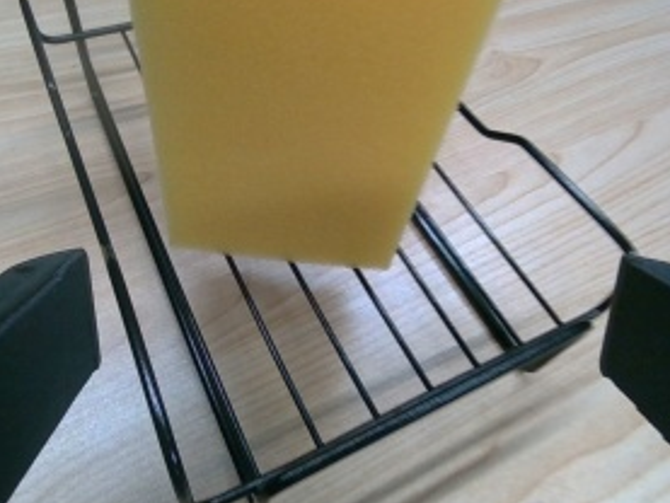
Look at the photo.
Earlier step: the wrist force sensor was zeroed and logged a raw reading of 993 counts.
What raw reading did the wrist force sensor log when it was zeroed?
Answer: 993 counts
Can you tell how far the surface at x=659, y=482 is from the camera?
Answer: The camera is 18.6cm from the surface at x=659, y=482.
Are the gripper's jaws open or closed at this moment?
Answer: The gripper is open, with its two dark jaws wide apart.
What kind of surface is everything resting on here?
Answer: It is a light surface with a wood-grain pattern.
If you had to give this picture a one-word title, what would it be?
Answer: Sponge
